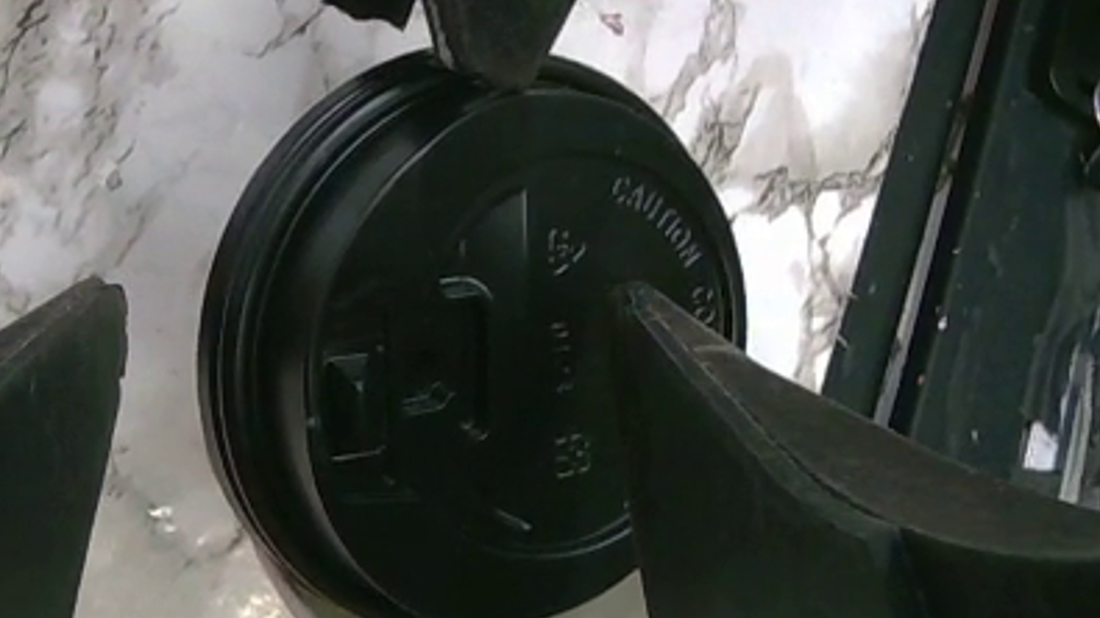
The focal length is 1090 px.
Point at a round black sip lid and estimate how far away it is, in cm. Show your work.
Location: (430, 246)
Edges: (334, 599), (585, 71)
Apparent size = √((585 - 334)² + (599 - 71)²) = 585 px
Physical size ≈ 8.4 cm
Depth = focal length × physical size / apparent size = 1090 × 8.4 / 585 = 15.7 cm
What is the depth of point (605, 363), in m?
0.155
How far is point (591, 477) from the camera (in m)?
0.155
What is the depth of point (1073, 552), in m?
0.059
